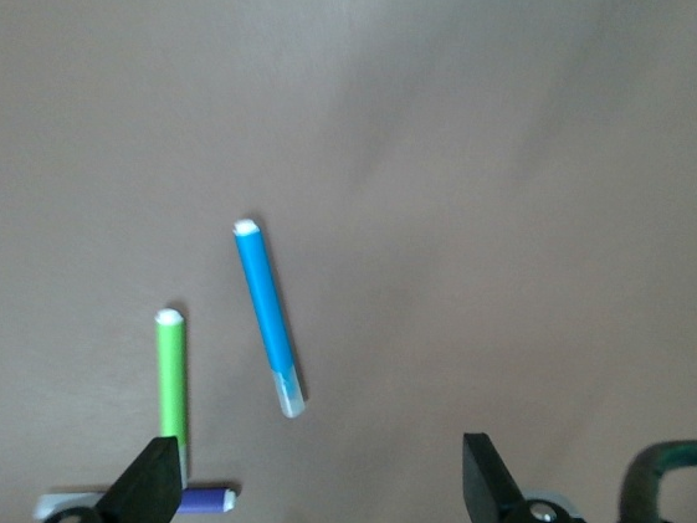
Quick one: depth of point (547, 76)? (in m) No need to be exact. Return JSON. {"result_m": 0.29}
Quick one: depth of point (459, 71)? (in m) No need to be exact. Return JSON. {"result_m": 0.28}
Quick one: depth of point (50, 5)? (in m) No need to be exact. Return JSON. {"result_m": 0.26}
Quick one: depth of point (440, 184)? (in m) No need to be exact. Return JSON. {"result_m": 0.30}
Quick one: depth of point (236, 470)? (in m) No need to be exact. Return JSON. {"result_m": 0.34}
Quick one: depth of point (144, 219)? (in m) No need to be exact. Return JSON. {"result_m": 0.29}
